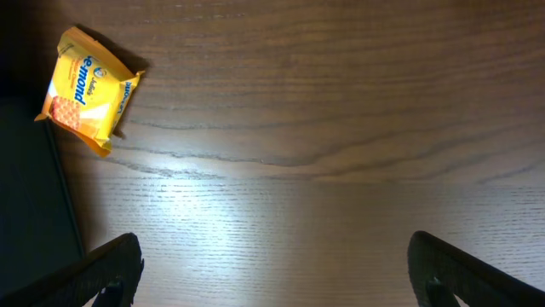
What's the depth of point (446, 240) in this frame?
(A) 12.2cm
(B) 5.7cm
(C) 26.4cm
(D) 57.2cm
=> (C)
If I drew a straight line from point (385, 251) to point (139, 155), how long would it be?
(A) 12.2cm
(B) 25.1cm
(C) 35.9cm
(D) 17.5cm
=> (B)
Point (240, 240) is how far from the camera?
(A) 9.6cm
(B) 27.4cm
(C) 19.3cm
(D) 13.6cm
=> (B)
